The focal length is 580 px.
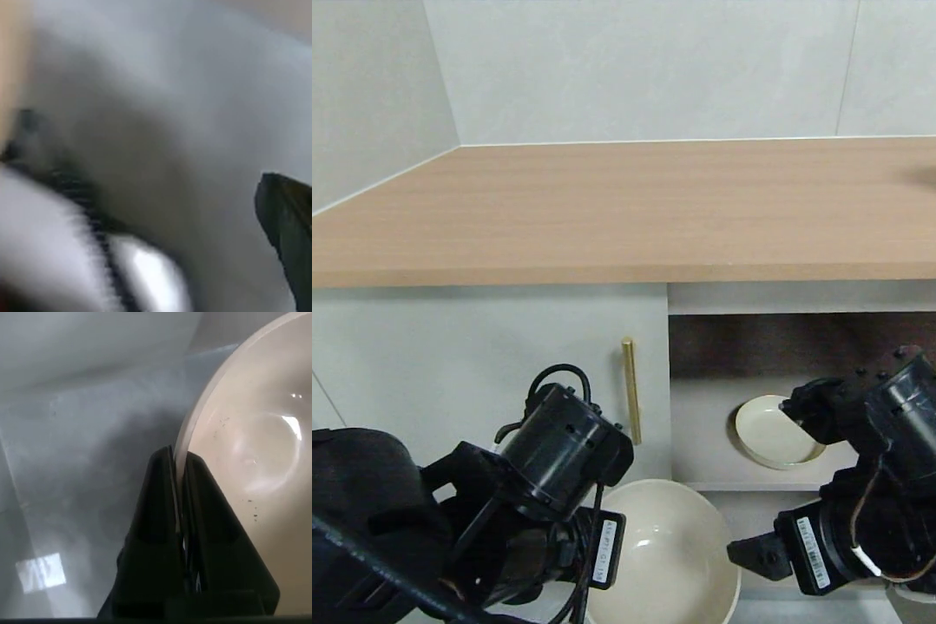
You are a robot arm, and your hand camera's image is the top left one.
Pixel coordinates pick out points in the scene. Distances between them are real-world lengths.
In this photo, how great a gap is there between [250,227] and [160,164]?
0.126 m

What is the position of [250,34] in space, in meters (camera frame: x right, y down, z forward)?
(0.100, -0.136, 0.724)

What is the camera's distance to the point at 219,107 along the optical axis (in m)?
0.725

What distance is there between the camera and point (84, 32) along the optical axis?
0.726 meters

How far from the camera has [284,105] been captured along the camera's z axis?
2.378 ft

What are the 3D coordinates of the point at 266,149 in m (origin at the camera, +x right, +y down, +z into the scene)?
(0.119, -0.005, 0.723)

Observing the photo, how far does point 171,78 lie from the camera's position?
725 millimetres

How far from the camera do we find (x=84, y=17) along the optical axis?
72.7 centimetres

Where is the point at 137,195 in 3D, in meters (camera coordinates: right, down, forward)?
(-0.025, 0.049, 0.725)

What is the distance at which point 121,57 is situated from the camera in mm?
726

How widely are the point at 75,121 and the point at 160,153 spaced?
11.0 cm

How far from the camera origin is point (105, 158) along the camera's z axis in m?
0.726

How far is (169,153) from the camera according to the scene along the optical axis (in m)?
0.725

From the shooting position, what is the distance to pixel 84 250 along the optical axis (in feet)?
1.661

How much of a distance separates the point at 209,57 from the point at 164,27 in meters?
0.064
